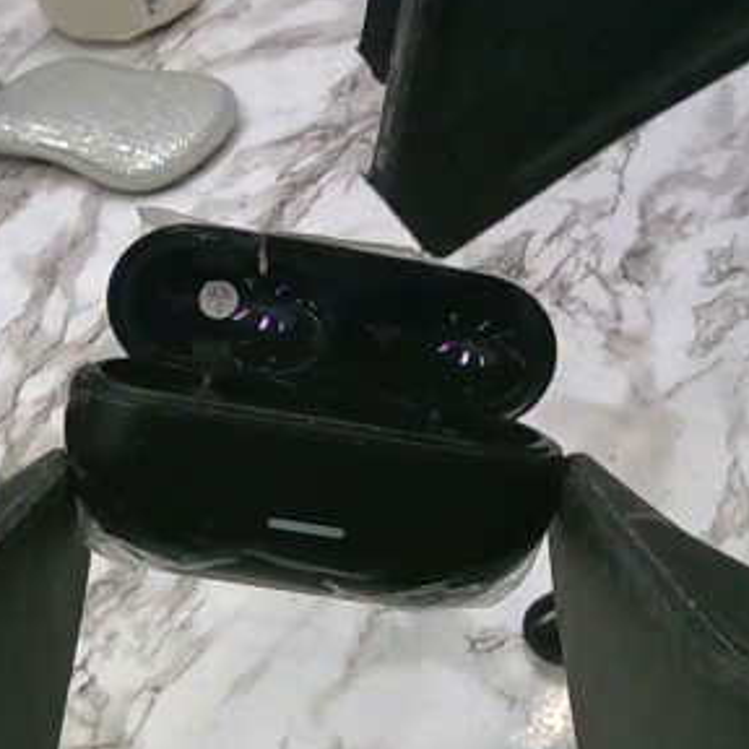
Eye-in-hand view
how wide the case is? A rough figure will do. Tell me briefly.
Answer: Roughly 6 cm.
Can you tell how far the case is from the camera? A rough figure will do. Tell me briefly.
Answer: Close to 13 cm.
